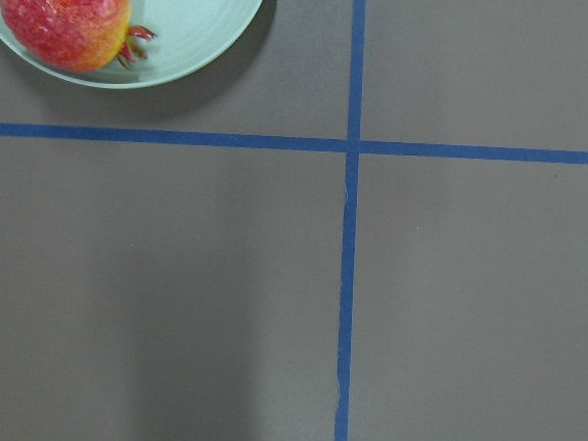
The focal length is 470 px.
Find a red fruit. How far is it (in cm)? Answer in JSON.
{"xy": [74, 35], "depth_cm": 29.8}
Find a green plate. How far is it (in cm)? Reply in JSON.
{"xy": [196, 31], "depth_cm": 36.4}
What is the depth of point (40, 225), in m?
0.36
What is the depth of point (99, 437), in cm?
36.5
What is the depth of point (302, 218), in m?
0.37
